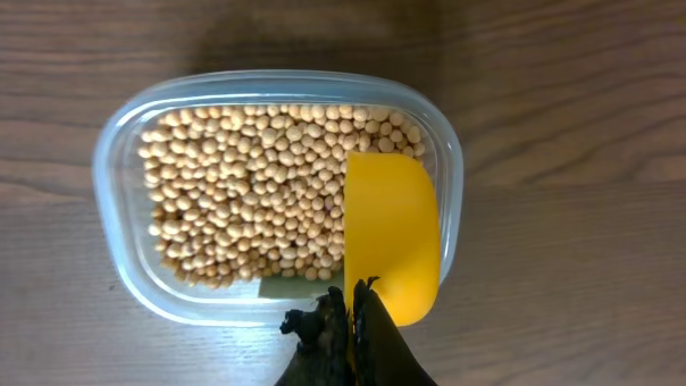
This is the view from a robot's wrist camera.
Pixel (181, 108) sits 16 cm from the camera.
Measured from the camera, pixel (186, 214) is 18 cm away.
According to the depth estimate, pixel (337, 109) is 18 cm from the camera.
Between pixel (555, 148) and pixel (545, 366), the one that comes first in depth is pixel (555, 148).
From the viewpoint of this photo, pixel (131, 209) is 17 cm away.
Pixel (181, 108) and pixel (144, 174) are 4 cm apart.
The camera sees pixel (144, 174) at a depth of 17 cm.
